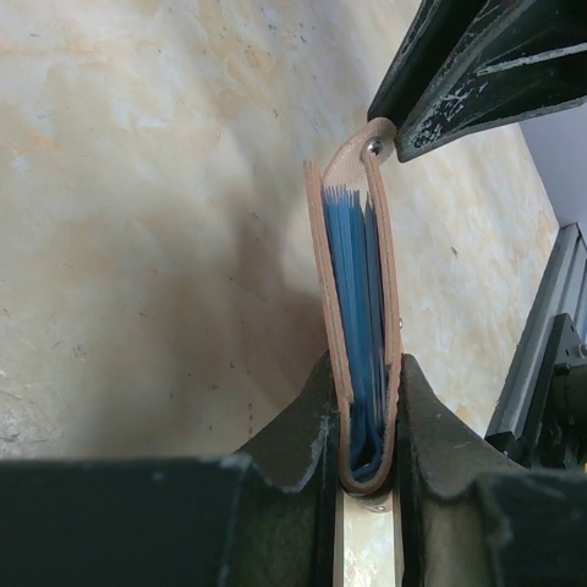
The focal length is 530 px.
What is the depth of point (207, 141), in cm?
17.1
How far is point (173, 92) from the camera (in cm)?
16.5
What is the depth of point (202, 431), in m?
0.14
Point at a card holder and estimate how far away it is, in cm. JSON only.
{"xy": [347, 207], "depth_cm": 12.2}
